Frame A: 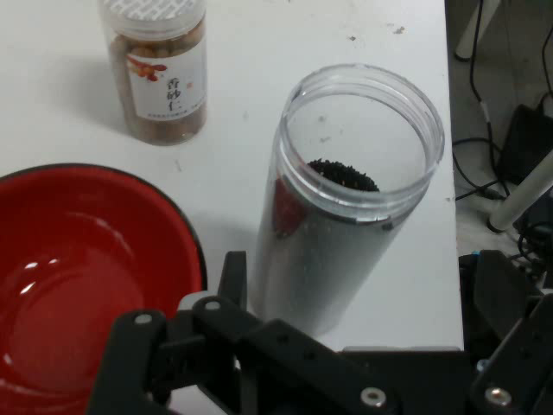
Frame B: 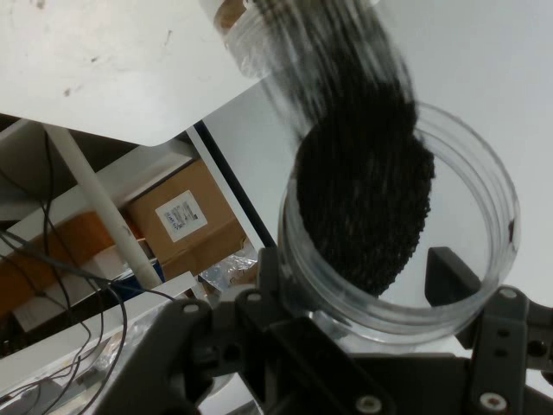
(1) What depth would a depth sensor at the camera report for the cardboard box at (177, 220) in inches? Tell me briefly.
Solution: That's 49.4 in.
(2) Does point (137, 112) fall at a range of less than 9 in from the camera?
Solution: No.
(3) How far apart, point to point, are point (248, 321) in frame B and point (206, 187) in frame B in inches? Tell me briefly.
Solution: The distance is about 43.9 in.
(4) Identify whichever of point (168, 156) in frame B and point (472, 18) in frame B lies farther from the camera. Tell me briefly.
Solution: Point (168, 156) in frame B.
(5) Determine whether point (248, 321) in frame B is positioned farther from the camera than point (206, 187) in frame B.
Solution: No.
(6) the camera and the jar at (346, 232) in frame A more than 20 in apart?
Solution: No.
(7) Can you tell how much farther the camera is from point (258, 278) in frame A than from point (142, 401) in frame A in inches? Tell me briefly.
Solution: 8.1 in behind.
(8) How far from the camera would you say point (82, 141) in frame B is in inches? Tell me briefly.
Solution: Close to 49.4 in.
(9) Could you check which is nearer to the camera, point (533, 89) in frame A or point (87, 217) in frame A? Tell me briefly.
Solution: The closer one is point (87, 217) in frame A.
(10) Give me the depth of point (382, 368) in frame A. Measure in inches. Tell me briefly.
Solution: Looks like 4.4 in.
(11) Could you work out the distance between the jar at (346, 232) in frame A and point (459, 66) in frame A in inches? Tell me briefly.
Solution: approx 44.6 in
